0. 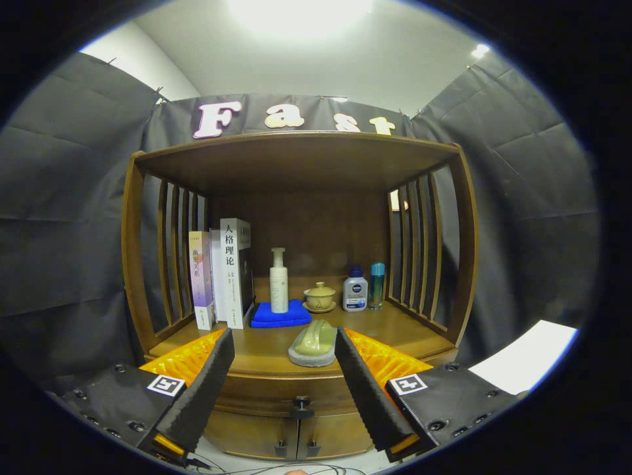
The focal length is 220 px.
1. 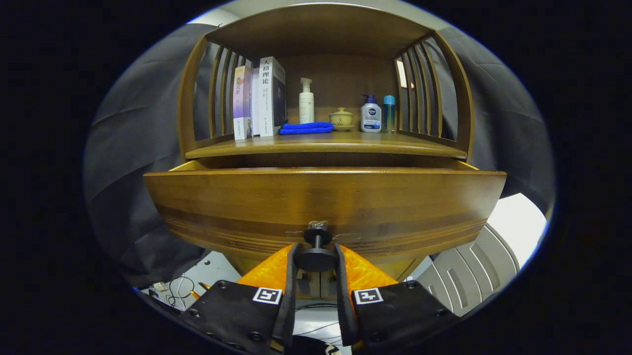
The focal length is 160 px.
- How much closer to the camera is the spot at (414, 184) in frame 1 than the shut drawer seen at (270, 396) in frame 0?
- 10.8 cm
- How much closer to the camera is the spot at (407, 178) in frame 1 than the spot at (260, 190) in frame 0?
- 43.2 cm
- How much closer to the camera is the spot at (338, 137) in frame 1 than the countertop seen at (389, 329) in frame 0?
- 9.7 cm
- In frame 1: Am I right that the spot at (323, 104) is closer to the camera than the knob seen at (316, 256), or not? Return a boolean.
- false
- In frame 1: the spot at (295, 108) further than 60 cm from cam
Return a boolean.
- false
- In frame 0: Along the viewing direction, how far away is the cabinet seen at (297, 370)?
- 26.3 cm
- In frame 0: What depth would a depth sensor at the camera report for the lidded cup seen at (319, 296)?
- 50.8 cm
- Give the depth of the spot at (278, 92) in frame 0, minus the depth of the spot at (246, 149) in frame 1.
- 95.8 cm
